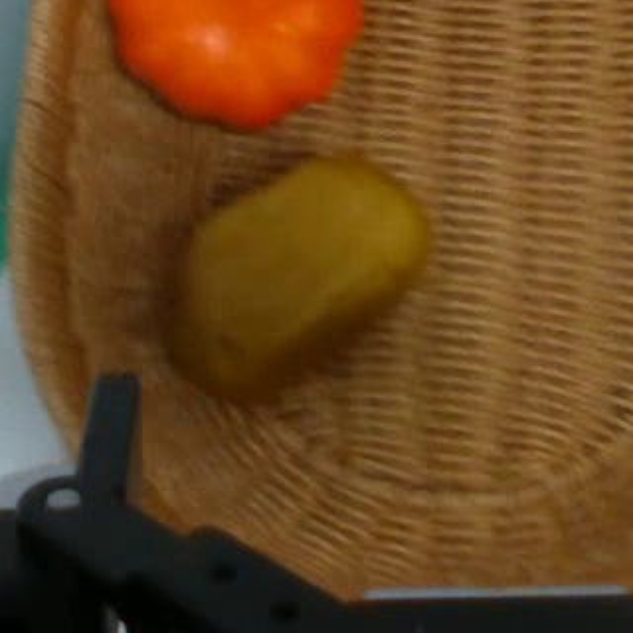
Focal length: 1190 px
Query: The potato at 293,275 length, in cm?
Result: Best guess, 9.2 centimeters.
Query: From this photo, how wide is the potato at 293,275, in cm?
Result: Around 6.0 centimeters across.
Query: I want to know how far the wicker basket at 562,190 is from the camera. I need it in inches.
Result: Approximately 16.0 inches.
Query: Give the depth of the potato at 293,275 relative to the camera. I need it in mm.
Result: Maybe 373 millimeters.
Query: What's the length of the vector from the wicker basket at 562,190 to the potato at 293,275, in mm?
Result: That's roughly 104 millimeters.
